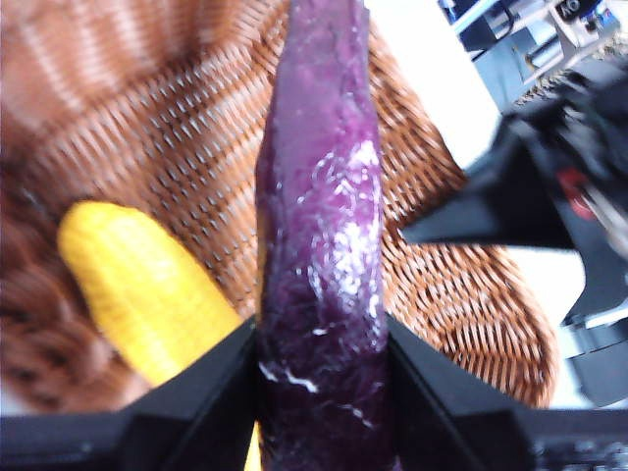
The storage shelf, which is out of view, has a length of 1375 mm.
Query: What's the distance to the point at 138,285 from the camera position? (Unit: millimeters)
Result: around 189mm
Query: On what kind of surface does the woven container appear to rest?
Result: It appears to rest on a plain white surface.
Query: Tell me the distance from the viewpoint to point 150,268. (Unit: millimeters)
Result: around 193mm
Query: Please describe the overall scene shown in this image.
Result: A glossy, elongated purple object is held close to the camera between dark gripper fingers. Behind it, a brown woven basket contains a yellow elongated object. Further dark mechanical equipment is visible on the right, and the background is cluttered in the upper right corner.
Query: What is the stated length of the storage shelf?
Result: 1375 mm
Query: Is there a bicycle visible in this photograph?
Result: No, there is not.
